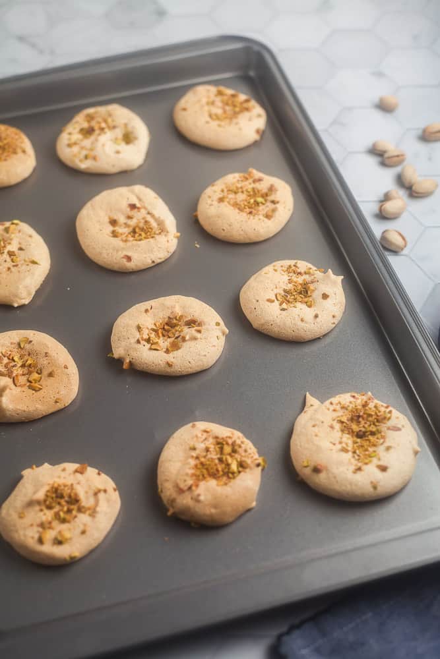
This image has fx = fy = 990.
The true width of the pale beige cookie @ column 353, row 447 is 67 millimeters.
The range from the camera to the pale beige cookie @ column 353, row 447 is 534 millimeters.
